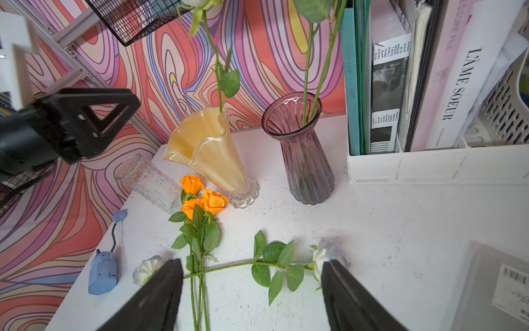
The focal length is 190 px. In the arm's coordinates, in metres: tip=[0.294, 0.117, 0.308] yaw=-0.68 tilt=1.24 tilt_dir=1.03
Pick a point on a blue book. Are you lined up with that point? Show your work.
Blue book: at (348, 35)
Where the gripper would land if lowered vertically: (323, 325)
Offset right in the image ≈ 0.113 m
Offset up in the image ≈ 0.223 m
Image right, in the arm's axes = (cos(yaw), sin(yaw)) = (cos(-0.68), sin(-0.68)) = (0.778, -0.629)
Image up, in the arm's axes = (-sin(yaw), cos(yaw)) = (0.629, 0.778)
Move = offset right × image right + offset up × image up = 0.113 × (0.778, -0.629) + 0.223 × (0.629, 0.778) = (0.228, 0.102) m
Goal = tip + move = (0.294, 0.117) + (0.228, 0.102) = (0.522, 0.219) m
Length of the move = √(0.228² + 0.102²) = 0.250 m
Lined up (within 0.02 m)? 0.250 ≥ 0.02, so no
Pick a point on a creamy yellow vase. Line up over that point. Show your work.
Creamy yellow vase: at (201, 146)
Where the gripper would land if lowered vertically: (323, 325)
Offset right in the image ≈ -0.135 m
Offset up in the image ≈ 0.216 m
Image right, in the arm's axes = (cos(yaw), sin(yaw)) = (cos(-0.68), sin(-0.68)) = (0.778, -0.629)
Image up, in the arm's axes = (-sin(yaw), cos(yaw)) = (0.629, 0.778)
Move = offset right × image right + offset up × image up = -0.135 × (0.778, -0.629) + 0.216 × (0.629, 0.778) = (0.031, 0.253) m
Goal = tip + move = (0.294, 0.117) + (0.031, 0.253) = (0.325, 0.370) m
Length of the move = √(0.031² + 0.253²) = 0.255 m
Lined up before the move (within 0.02 m)? 0.255 ≥ 0.02, so no
